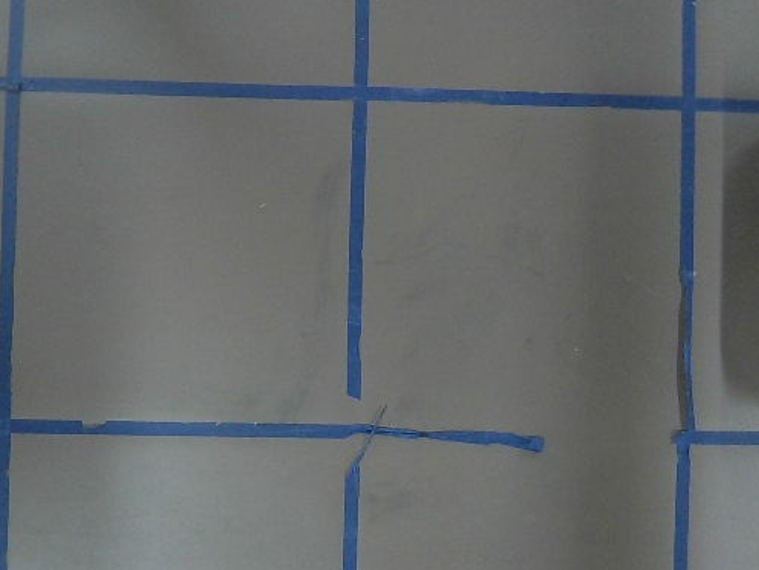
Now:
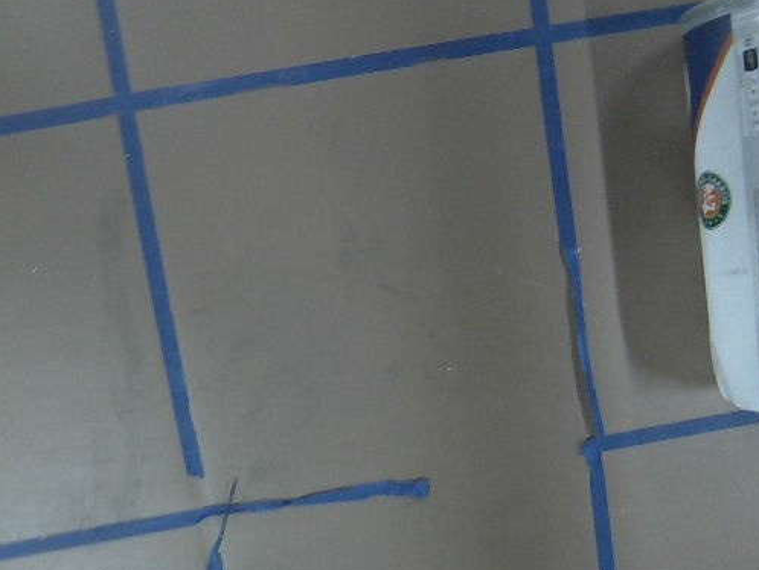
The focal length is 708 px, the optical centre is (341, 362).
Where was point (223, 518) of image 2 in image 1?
[368, 437]
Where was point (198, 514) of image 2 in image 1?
[349, 429]
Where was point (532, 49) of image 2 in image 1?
[679, 112]
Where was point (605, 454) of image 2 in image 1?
[693, 447]
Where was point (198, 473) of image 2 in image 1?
[356, 395]
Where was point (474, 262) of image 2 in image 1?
[610, 267]
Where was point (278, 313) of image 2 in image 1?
[446, 276]
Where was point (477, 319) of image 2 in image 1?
[605, 312]
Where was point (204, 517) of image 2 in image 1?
[353, 433]
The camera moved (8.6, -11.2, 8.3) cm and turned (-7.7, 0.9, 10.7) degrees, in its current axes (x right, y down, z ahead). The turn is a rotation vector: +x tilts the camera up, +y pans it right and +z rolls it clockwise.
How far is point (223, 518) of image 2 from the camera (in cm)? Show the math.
Match in image 1: (368, 437)
Lens distortion: small
With the camera's turn undone = (368, 437) rotated by (7.7, -0.9, -10.7) degrees = (361, 337)
Disparity in y = 337 - 518 = -181 px
Pixels from centre = 337 - 362 = -25 px
Depth = (focal length · move down - pixels from centre · move ahead) / disparity = (708 · (-11.2) - (-25) · 8.3) / (-181) = (-7929.6 - (-207.5)) / (-181) = -7722.1 / (-181) = 42.7 cm
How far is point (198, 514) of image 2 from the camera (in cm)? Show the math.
Match in image 1: (349, 429)
Lens distortion: small
With the camera's turn undone = (349, 429) rotated by (7.7, -0.9, -10.7) degrees = (341, 333)
Disparity in y = 333 - 514 = -181 px
Pixels from centre = 333 - 362 = -29 px
Depth = (focal length · move down - pixels from centre · move ahead) / disparity = (708 · (-11.2) - (-29) · 8.3) / (-181) = (-7929.6 - (-240.7)) / (-181) = -7688.9 / (-181) = 42.5 cm
